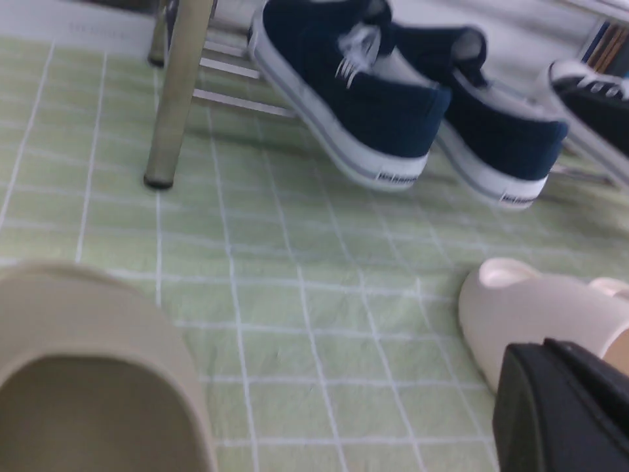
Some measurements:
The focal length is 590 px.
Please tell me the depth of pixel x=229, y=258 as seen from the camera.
41 centimetres.
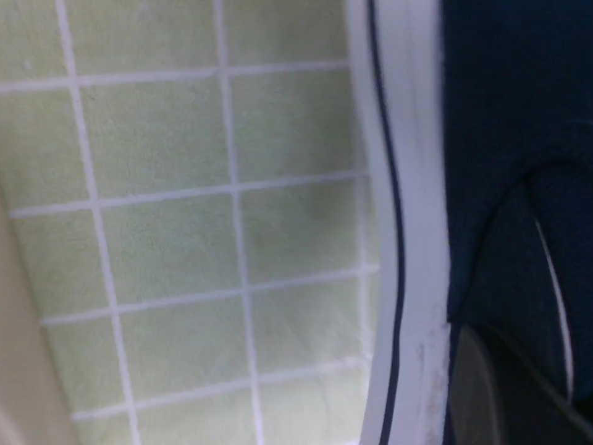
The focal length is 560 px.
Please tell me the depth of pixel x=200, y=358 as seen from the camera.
22 centimetres.
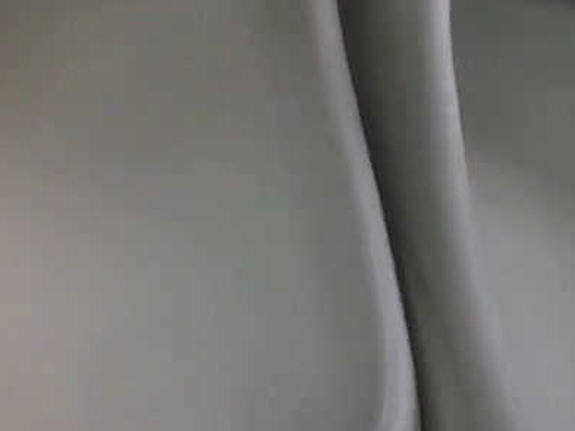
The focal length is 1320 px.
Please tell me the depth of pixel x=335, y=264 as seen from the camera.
24 centimetres.
